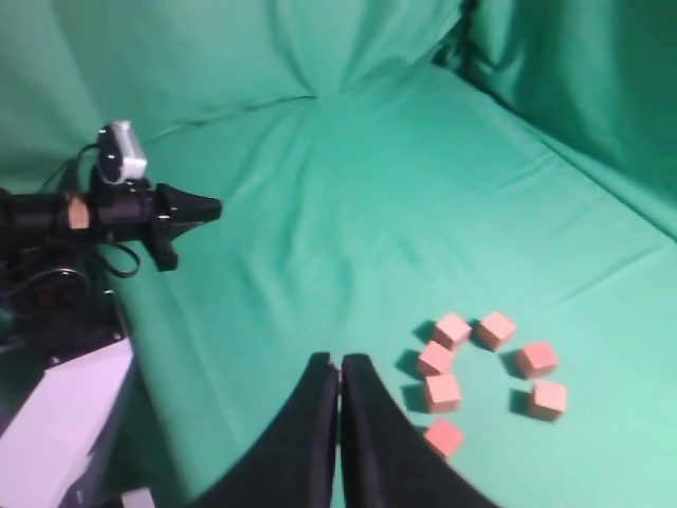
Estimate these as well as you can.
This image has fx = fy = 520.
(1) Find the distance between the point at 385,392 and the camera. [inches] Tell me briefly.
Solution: Estimated at 3.8 inches.
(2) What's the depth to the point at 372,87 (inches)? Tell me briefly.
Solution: Depth: 41.2 inches.
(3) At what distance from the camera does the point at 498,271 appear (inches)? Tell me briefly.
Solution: Somewhere near 27.7 inches.
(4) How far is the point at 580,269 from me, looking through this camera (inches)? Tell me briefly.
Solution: 28.0 inches, roughly.
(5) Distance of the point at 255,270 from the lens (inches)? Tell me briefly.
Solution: Roughly 27.9 inches from the viewpoint.
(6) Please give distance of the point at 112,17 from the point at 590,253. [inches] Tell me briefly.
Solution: Somewhere around 29.5 inches.
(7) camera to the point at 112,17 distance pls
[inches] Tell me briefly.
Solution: Somewhere near 29.1 inches.
